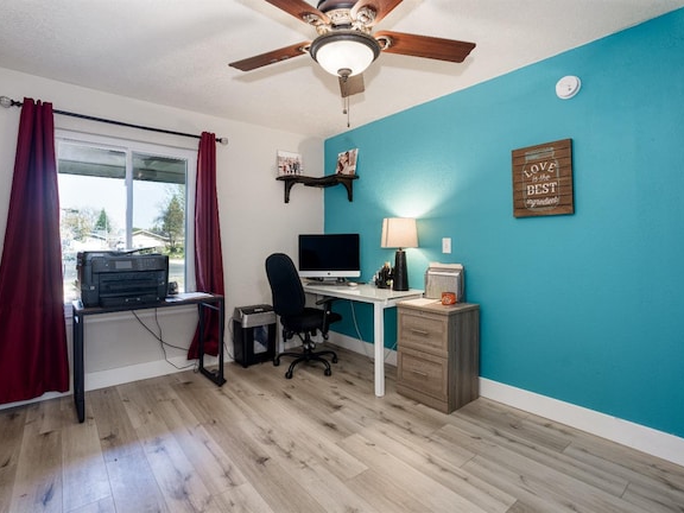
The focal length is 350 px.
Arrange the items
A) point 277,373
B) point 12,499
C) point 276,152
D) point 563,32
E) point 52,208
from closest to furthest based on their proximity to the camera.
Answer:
point 12,499, point 563,32, point 52,208, point 277,373, point 276,152

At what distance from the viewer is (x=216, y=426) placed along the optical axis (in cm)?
230

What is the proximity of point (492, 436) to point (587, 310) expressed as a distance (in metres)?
0.99

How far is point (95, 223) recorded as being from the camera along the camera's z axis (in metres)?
2.97

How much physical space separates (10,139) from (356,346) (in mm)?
3383

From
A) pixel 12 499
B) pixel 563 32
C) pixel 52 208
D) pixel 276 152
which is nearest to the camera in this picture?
pixel 12 499

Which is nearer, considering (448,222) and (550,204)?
(550,204)

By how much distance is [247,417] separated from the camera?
2.42 meters

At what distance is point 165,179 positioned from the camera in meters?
3.34

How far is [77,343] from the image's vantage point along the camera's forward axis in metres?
2.37

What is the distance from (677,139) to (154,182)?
3.80 metres

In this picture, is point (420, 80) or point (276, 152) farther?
point (276, 152)

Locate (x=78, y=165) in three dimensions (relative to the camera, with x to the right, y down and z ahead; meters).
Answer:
(-2.15, -0.74, 2.91)

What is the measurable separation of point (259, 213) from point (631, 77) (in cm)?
317

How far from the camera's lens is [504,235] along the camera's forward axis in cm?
261

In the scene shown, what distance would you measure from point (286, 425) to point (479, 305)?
1.66m

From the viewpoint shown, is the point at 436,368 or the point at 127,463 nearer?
the point at 127,463

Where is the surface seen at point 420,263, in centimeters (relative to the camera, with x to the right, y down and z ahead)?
(72, 6, 319)

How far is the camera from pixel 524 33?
2075 mm

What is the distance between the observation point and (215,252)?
3.34m

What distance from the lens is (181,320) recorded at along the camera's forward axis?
334cm

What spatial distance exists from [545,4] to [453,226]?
1.55 m

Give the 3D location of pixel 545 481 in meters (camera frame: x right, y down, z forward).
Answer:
(1.01, 1.11, 1.74)
